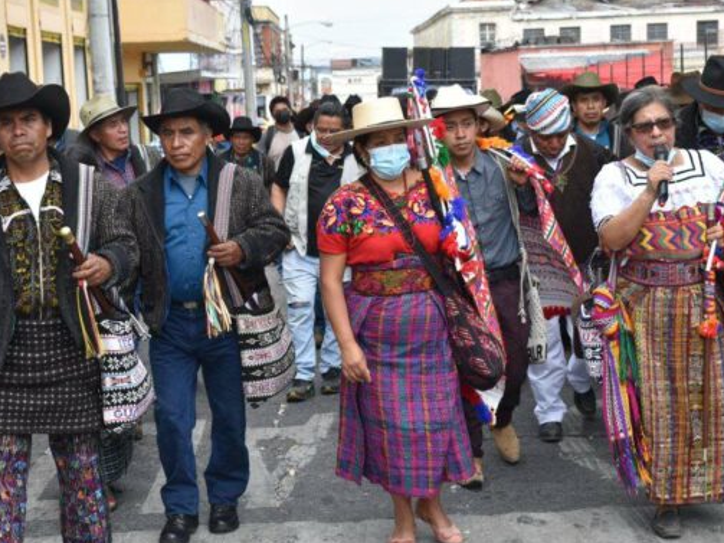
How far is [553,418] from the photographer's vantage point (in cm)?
621

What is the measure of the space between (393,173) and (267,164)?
5.81 m

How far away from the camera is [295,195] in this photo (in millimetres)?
7492

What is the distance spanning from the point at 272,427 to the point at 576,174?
245 cm

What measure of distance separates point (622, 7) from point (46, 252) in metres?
72.5

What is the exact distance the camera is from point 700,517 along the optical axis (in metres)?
4.91

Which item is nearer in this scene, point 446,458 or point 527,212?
point 446,458

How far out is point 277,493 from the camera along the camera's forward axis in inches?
214

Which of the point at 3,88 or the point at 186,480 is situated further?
the point at 186,480

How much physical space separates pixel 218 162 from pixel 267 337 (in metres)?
0.82

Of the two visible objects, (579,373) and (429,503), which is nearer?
(429,503)

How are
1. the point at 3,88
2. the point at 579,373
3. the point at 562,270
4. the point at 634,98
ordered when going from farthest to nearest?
the point at 579,373, the point at 562,270, the point at 634,98, the point at 3,88

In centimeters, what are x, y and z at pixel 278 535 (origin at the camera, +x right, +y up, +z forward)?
(-37, -118, 486)

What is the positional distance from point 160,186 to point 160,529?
159 centimetres

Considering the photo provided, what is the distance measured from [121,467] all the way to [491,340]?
2.04m

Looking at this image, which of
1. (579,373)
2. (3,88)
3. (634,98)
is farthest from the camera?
(579,373)

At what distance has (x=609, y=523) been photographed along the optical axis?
4882mm

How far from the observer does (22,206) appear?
13.3 ft

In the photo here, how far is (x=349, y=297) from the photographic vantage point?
15.0 ft

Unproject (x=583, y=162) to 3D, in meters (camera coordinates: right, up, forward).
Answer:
(1.15, 0.57, 5.67)

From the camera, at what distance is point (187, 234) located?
472 centimetres

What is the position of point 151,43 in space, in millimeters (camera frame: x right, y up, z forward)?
(-4823, 5221, 24712)

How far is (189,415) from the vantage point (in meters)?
4.79
